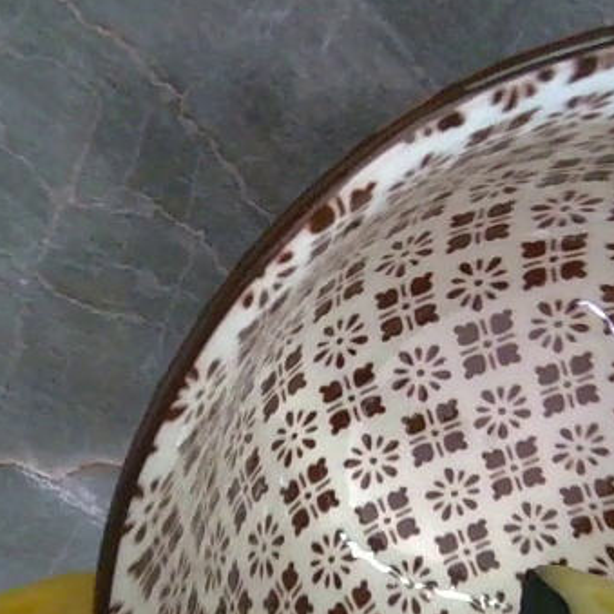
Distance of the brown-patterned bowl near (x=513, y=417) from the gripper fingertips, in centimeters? roughly 4.7 cm
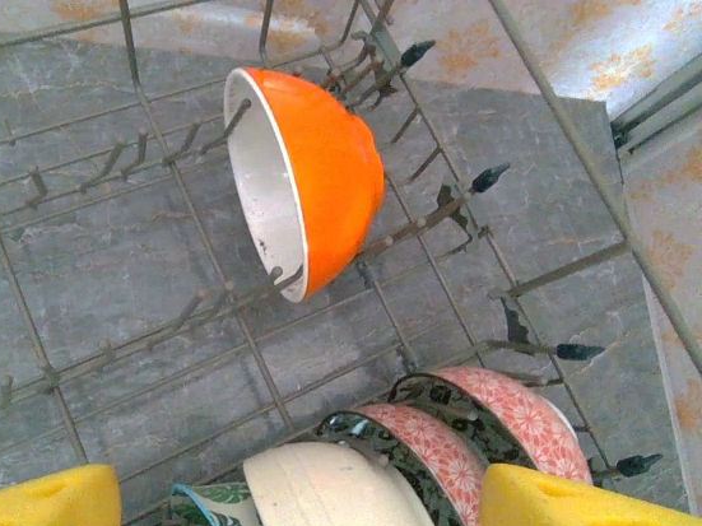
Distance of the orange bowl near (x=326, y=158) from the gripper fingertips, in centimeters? roughly 15.2 cm
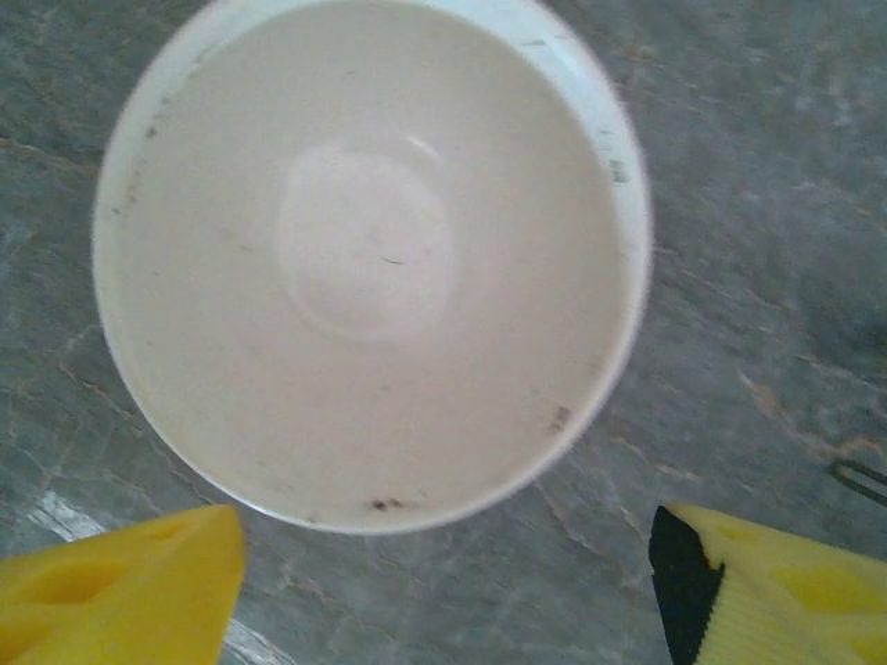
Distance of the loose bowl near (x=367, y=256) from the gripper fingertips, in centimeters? roughly 8.0 cm
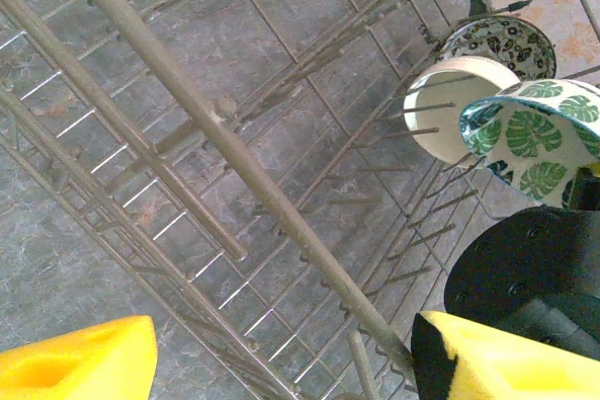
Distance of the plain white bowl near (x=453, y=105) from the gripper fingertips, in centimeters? roughly 35.9 cm
